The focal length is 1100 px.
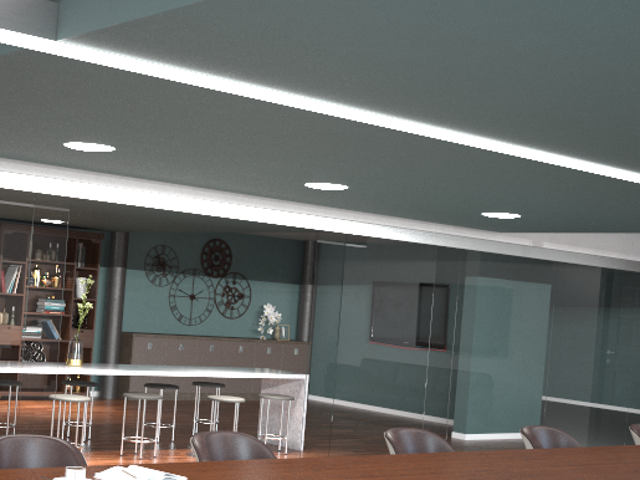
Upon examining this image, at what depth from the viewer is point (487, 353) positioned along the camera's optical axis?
9165mm

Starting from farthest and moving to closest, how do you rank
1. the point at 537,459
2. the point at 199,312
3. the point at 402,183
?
the point at 199,312, the point at 402,183, the point at 537,459

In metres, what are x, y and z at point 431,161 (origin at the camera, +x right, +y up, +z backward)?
(0.49, 0.35, -5.05)

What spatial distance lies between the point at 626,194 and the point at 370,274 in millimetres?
2684

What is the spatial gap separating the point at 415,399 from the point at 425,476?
4205 millimetres

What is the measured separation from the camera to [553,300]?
976cm

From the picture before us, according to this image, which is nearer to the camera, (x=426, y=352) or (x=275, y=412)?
(x=426, y=352)

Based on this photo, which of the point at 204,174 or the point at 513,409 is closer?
the point at 204,174

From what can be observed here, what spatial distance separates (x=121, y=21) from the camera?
2.81m

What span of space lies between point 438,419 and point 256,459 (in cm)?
415

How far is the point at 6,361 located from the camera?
618 centimetres

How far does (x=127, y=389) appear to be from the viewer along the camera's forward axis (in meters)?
13.2

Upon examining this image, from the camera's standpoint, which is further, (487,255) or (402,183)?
(487,255)

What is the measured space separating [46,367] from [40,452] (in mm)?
2305

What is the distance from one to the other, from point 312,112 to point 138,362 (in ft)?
32.0

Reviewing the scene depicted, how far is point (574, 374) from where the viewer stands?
9988mm

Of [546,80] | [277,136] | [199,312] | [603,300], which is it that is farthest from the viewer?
[199,312]

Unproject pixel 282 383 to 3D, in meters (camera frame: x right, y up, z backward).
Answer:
(-0.35, -1.35, -10.30)

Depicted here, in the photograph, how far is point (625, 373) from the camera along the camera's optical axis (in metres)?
10.5

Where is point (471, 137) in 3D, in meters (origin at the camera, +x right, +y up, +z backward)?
(0.56, 0.38, -4.28)

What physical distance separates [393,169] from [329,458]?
4.96 feet

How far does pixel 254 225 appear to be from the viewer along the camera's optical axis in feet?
33.7

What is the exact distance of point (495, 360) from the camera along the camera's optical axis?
30.3ft
